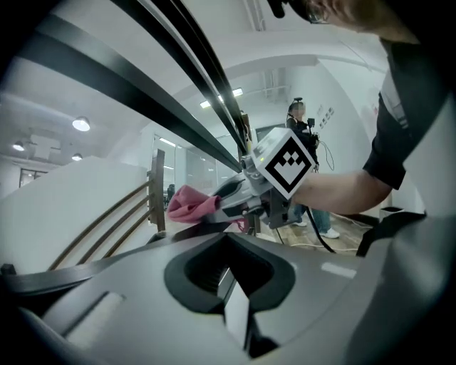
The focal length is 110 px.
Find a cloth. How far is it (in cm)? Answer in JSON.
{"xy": [189, 204], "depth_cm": 17.1}
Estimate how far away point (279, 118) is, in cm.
253.7
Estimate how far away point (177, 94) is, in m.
1.34
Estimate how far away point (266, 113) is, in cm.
268.7
